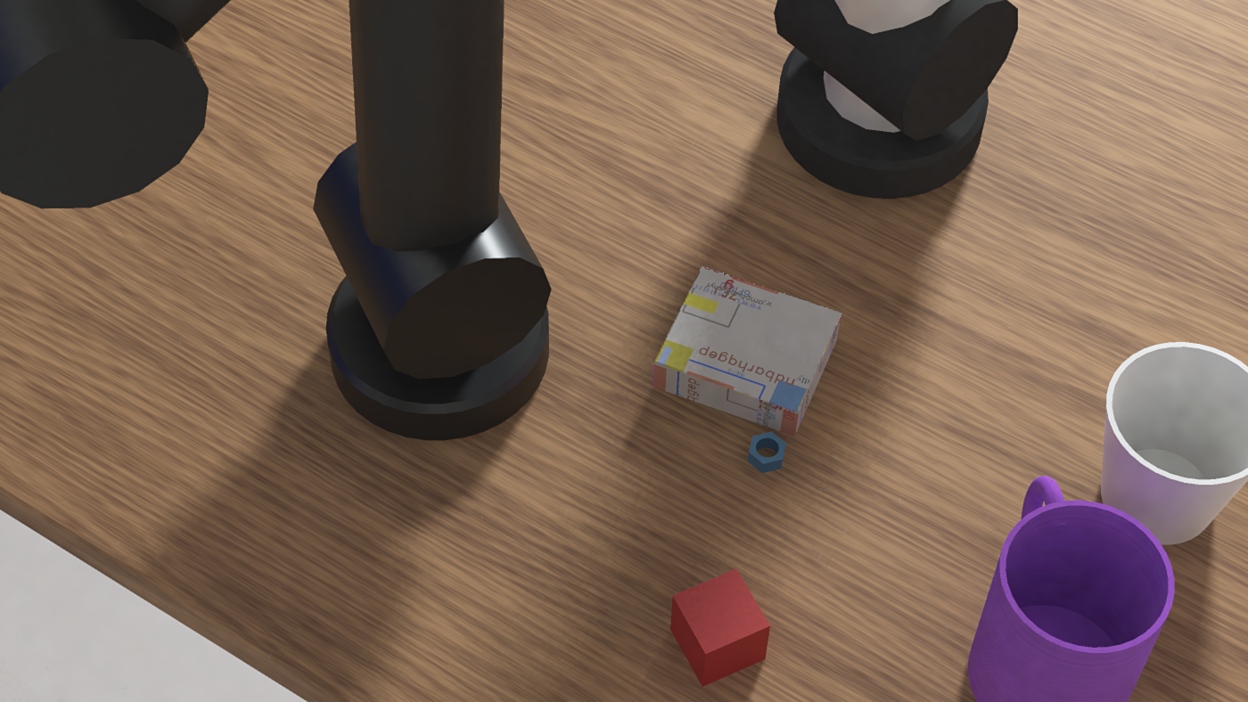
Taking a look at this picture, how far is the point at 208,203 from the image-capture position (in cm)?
133.5

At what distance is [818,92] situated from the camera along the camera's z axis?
1.35m

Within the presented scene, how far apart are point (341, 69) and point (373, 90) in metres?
0.35

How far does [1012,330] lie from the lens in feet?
4.23

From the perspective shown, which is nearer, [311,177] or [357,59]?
[357,59]

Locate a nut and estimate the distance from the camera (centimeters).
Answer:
[767, 443], 123.6 centimeters

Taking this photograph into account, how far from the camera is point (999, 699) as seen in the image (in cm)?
112.3

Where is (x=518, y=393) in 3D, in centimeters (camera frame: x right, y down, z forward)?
(-5.9, 2.4, 123.3)

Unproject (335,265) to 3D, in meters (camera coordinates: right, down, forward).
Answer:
(-0.172, -0.051, 1.310)

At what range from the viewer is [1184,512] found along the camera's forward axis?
1.17 meters

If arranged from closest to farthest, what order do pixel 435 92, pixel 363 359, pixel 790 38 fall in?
1. pixel 435 92
2. pixel 363 359
3. pixel 790 38

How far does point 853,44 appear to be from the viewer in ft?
4.17

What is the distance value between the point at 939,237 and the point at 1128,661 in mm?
348

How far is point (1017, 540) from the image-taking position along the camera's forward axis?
43.25 inches

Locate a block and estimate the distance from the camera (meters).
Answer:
(719, 627), 1.132 meters

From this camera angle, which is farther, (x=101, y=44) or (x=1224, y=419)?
(x=1224, y=419)

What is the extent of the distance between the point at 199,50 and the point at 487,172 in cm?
37.4

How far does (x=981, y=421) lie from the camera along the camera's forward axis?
49.31 inches

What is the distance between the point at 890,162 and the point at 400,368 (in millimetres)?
338
